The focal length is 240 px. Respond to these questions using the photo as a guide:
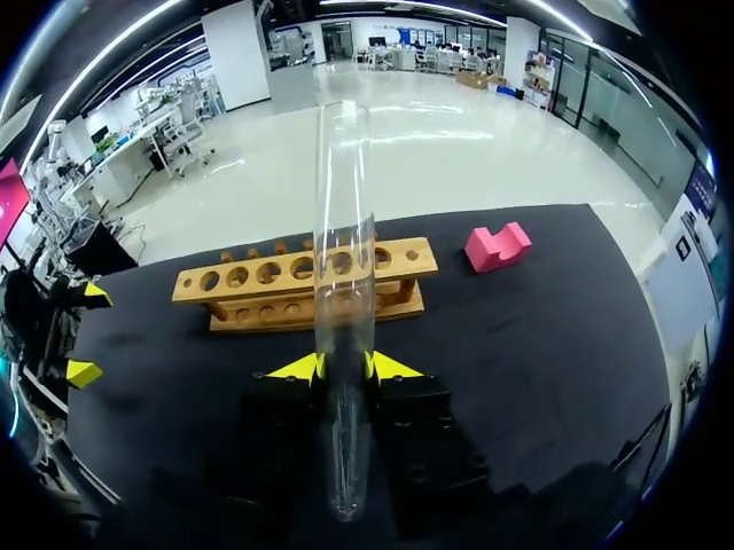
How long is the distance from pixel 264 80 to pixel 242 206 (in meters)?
3.490

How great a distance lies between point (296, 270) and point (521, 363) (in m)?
0.251

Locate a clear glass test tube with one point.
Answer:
(343, 264)

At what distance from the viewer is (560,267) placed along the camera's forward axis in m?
0.265

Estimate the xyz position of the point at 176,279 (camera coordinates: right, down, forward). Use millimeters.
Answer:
(-269, 19, 300)

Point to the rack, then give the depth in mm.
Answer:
(248, 276), 198 mm

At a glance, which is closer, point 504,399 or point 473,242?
point 504,399

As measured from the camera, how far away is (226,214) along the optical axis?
5.412 feet

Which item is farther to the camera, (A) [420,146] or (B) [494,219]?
(A) [420,146]

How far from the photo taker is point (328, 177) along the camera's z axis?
9.6 centimetres

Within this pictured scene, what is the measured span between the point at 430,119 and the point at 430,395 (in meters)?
3.245

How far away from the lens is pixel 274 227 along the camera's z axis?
1.522 m

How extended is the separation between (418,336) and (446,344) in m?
0.032

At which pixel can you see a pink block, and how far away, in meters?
(497, 245), 0.249 meters

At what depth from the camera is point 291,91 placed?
272.1 centimetres

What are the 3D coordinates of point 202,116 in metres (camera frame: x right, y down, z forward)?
(-2.962, -2.991, 3.428)

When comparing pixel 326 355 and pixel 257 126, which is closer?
pixel 326 355

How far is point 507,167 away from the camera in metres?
1.861

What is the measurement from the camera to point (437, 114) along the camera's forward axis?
2.662 meters

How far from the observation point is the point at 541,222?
0.320m
